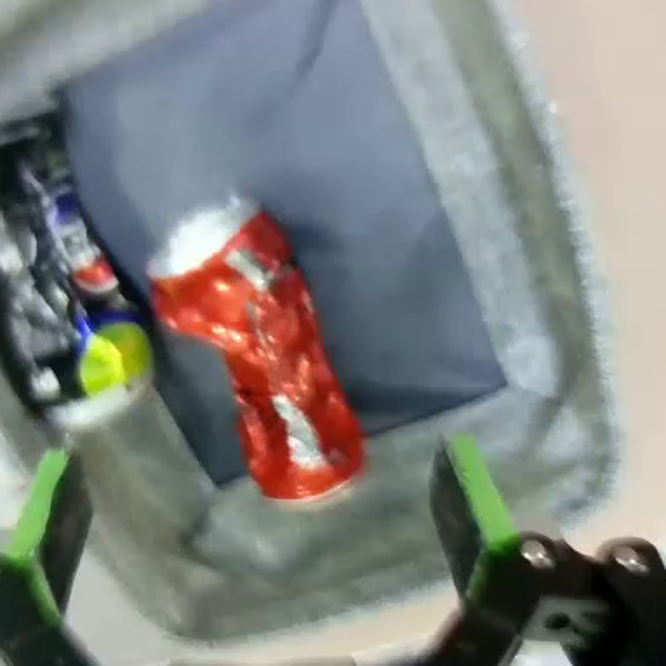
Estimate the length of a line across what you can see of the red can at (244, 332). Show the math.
Physical size ≈ 12.7 cm
Opposite edges: (193, 213), (317, 498)
Size in pixels = sqrt((317 - 193)^2 + (498 - 213)^2) = 311 px
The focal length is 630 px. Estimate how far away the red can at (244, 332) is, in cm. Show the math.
Distance from the camera = focal length * physical size / size in pixels = 630 * 12.7 / 311 = 25.7 cm
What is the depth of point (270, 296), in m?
0.24
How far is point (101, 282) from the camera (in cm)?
25.3
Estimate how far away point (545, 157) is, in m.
0.19
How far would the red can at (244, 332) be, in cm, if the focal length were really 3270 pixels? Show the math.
Distance from the camera = focal length * physical size / size in pixels = 3270 * 12.7 / 311 = 133.5 cm
